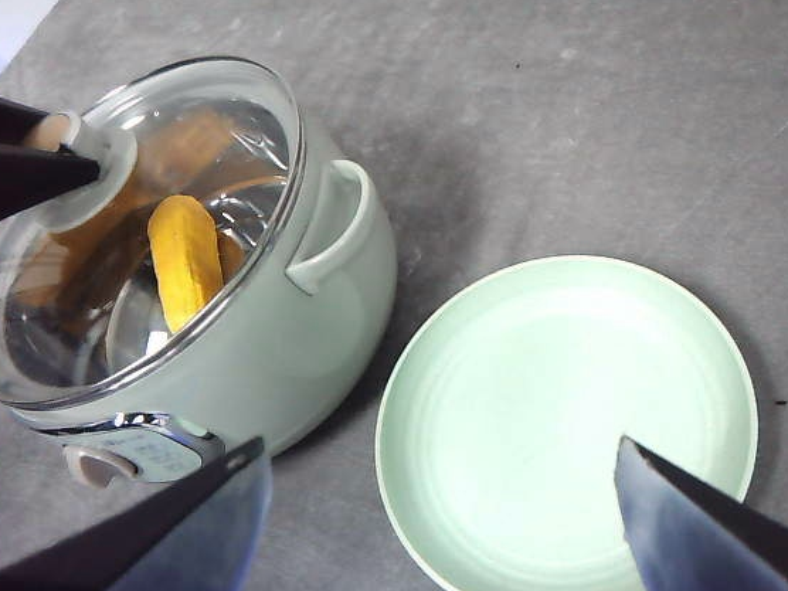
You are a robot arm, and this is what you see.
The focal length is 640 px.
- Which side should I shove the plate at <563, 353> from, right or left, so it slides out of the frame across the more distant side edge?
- right
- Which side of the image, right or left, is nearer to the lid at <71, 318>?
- left
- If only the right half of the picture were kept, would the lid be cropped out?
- yes
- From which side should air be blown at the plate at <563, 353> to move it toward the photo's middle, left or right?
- right
